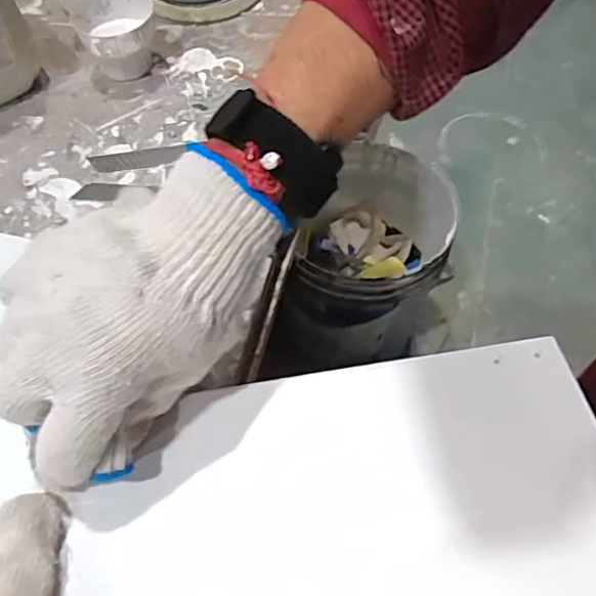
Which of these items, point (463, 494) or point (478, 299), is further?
point (478, 299)

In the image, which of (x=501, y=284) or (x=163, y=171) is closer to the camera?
(x=163, y=171)

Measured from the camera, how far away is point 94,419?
210 mm

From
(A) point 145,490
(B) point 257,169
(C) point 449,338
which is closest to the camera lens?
(B) point 257,169

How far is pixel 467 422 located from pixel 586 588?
7.2 centimetres

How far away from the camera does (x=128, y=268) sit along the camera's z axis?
8.38 inches

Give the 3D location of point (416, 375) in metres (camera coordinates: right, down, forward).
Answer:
(0.055, 0.036, 0.286)

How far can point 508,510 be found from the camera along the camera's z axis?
0.843 ft

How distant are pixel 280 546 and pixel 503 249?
1236 mm

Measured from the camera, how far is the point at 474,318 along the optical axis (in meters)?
1.282

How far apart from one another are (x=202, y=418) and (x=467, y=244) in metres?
1.184

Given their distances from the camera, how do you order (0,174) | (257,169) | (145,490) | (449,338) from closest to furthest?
(257,169)
(145,490)
(0,174)
(449,338)

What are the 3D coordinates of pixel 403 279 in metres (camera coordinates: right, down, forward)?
(0.157, -0.030, 0.898)

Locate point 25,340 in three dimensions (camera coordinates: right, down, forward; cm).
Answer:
(-10.2, 1.6, 21.6)

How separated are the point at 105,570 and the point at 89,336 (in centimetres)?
10.0

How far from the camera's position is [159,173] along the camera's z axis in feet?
1.338

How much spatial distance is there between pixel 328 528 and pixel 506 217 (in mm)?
1278

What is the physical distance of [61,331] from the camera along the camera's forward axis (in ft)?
0.682

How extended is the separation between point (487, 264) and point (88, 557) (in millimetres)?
1233

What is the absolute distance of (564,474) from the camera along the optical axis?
26.3cm

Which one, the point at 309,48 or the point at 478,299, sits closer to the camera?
the point at 309,48

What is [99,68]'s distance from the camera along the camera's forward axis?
46.0 cm

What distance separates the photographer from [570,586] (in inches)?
9.44
